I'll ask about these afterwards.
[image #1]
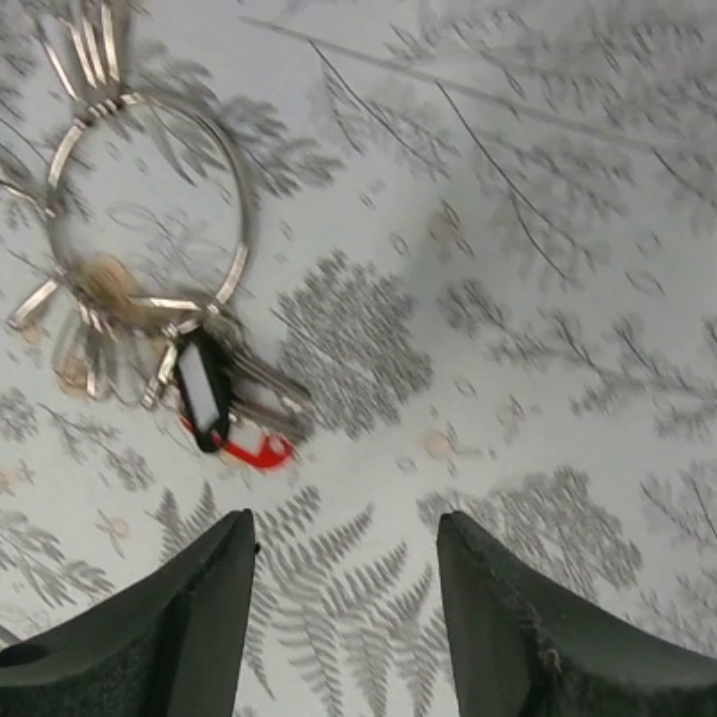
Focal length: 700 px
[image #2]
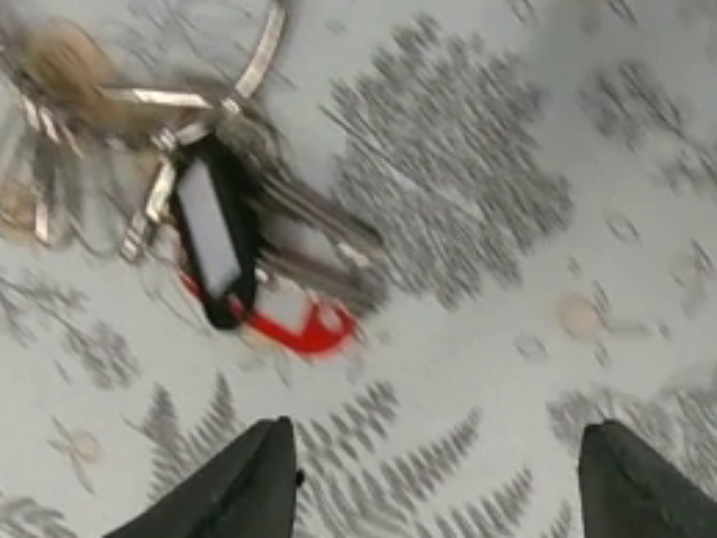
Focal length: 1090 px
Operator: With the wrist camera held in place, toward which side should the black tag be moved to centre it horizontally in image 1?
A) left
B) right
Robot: B
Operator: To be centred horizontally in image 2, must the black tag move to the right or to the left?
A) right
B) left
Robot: A
